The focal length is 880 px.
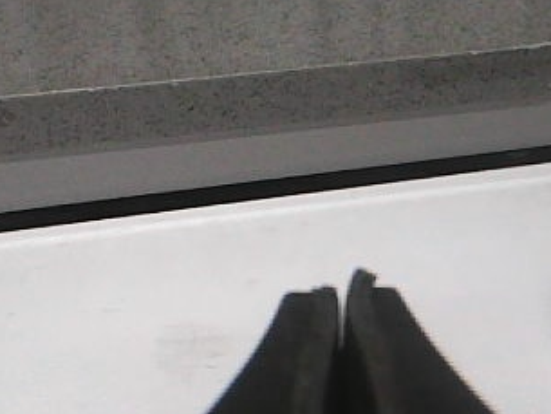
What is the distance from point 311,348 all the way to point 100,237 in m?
0.475

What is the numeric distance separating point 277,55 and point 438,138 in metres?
0.127

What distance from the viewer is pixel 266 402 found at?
0.295ft

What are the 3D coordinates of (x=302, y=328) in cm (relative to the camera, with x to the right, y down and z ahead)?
(0.3, 1.5, 11.0)

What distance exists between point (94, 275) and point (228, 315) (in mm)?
90

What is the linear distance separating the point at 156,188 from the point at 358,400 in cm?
49.2

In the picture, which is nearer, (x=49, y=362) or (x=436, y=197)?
(x=49, y=362)

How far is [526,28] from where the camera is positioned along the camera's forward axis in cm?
58.0

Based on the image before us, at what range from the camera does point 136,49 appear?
0.572m

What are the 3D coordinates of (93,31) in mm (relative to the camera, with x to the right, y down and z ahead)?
(-121, -117, 596)

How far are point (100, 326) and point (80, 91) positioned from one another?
137 mm

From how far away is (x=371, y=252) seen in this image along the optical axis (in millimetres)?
541

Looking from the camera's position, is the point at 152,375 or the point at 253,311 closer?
the point at 152,375

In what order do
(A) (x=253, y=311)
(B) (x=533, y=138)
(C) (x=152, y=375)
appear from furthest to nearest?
(B) (x=533, y=138) → (A) (x=253, y=311) → (C) (x=152, y=375)

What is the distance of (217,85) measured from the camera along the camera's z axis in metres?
0.539

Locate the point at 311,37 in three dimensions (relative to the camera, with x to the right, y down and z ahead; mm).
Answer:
(24, -112, 580)

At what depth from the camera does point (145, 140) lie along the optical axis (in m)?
0.557

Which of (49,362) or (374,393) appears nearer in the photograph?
(374,393)

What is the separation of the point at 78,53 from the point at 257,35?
0.115m

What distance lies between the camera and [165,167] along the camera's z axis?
22.67 inches

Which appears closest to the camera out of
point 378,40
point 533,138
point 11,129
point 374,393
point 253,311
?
point 374,393

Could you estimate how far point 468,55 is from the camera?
55.4 cm

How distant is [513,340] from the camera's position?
1.552ft
